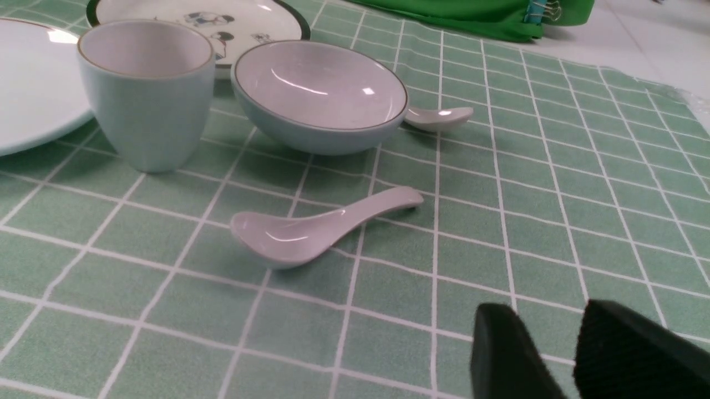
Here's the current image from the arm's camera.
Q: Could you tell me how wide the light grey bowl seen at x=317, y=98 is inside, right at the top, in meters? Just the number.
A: 0.12
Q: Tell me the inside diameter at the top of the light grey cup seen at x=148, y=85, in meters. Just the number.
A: 0.07
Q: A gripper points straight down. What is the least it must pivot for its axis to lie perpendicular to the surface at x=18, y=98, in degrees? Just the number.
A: 0
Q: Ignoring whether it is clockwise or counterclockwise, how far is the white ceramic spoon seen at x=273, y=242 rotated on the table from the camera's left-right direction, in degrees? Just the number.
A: 20
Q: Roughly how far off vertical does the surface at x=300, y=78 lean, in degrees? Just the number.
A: 45
